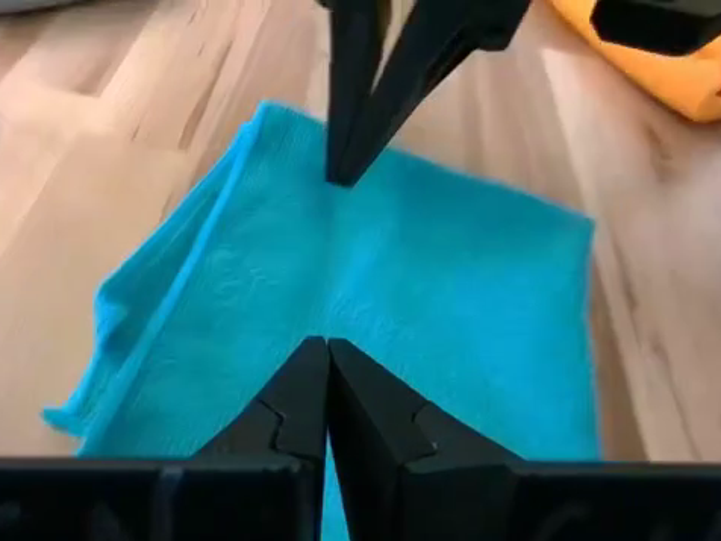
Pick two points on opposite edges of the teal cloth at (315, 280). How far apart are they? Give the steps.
Actual size ≈ 17.8 cm
Endpoints: (108, 280), (587, 281)
Size in the image = sqrt((587 - 108)^2 + (281 - 280)^2) = 479 px
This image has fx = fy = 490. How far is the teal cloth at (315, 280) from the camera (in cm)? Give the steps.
Depth = focal length * actual size / size in the image = 490 * 17.8 / 479 = 18.2 cm
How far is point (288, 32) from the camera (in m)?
0.266
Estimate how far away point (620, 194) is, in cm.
22.6
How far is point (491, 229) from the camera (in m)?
0.197
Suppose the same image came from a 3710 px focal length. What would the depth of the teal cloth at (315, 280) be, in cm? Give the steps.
Depth = focal length * actual size / size in the image = 3710 * 17.8 / 479 = 137.9 cm
